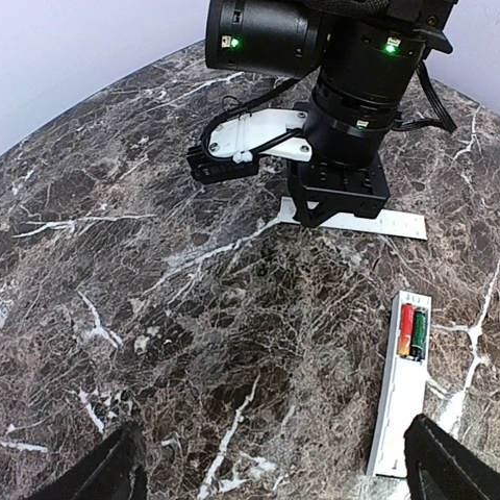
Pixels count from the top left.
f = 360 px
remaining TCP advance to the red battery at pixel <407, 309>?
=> About 16.7 centimetres.
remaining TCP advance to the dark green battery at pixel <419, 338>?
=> About 14.7 centimetres.
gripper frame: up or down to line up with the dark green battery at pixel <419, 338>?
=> Down.
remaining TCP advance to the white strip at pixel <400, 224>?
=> About 26.4 centimetres.
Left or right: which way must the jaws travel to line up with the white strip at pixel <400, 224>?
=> Right.
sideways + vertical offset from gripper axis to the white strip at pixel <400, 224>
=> Right: 13.0 centimetres / down: 2.8 centimetres.
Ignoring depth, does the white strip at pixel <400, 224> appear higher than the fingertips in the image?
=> Yes.
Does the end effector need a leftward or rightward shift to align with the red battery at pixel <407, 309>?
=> Right.
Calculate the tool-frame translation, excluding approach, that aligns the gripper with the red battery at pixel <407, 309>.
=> Right: 10.9 centimetres / down: 6.6 centimetres.
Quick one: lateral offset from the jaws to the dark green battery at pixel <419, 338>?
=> Right: 11.6 centimetres.
